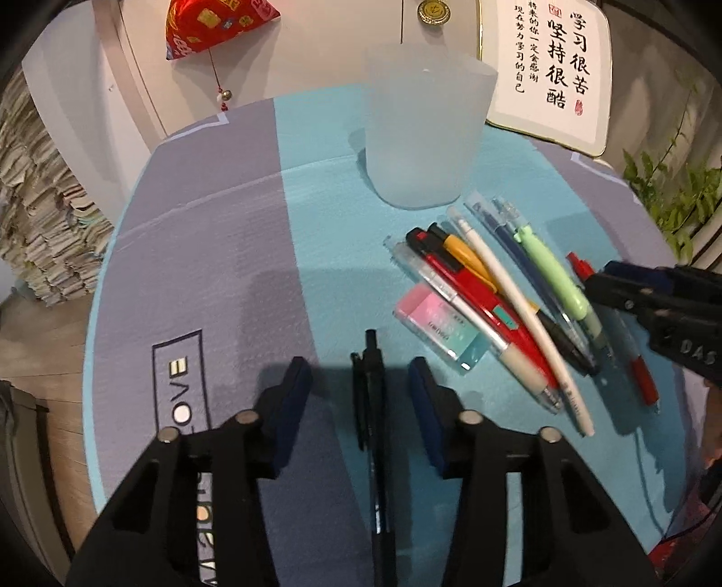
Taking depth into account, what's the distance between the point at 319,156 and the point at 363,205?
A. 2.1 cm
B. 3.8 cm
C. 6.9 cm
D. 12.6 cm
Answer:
C
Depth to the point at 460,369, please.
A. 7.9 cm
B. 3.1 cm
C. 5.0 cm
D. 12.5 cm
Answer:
D
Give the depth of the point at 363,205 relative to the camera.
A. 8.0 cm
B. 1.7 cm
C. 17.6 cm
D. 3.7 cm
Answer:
C
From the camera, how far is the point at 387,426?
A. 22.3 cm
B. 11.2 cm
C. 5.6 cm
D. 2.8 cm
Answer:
B
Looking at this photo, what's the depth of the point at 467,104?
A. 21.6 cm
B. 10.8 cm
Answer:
B
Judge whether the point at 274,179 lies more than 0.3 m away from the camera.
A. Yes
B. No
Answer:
B
